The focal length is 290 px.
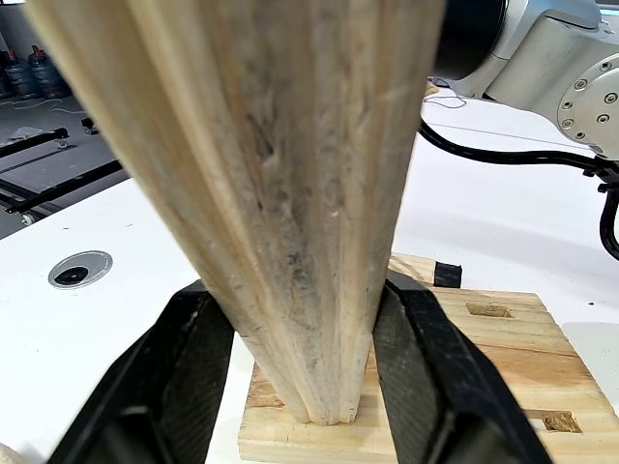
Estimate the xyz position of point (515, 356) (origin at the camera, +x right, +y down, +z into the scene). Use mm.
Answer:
(116, 58, 166)

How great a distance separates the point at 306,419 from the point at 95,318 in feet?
0.729

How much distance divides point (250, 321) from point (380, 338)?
0.114 ft

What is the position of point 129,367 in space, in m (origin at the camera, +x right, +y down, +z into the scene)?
(-0.035, 0.022, 0.057)

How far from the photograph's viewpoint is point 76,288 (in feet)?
0.901

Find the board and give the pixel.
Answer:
(485, 347)

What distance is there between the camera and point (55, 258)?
30.1 cm

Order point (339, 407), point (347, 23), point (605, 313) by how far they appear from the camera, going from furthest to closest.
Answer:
1. point (605, 313)
2. point (339, 407)
3. point (347, 23)

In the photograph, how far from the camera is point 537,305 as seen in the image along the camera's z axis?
7.39 inches

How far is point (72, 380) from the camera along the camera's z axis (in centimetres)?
21.3

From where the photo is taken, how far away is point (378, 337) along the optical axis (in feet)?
0.264

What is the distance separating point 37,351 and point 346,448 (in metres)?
0.250

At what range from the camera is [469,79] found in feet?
0.580

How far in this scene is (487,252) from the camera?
337mm

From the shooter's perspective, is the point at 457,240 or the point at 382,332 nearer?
the point at 382,332

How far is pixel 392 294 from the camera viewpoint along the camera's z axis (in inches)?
2.82

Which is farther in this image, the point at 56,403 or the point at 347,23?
the point at 56,403
